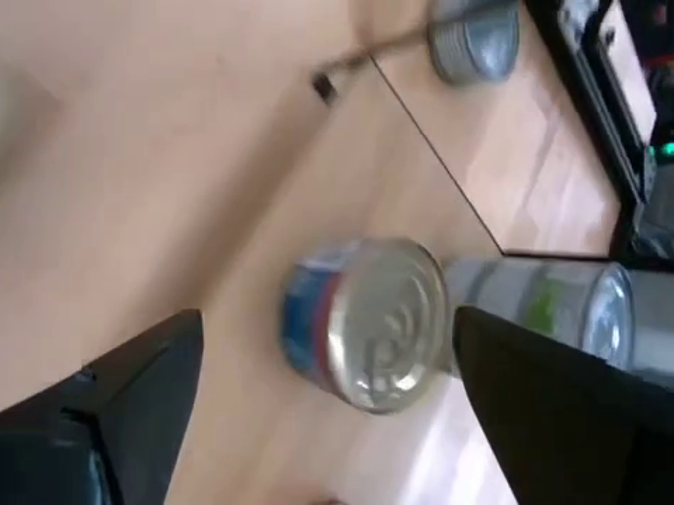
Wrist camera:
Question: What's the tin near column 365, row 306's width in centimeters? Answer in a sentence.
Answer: It's about 9.1cm across.

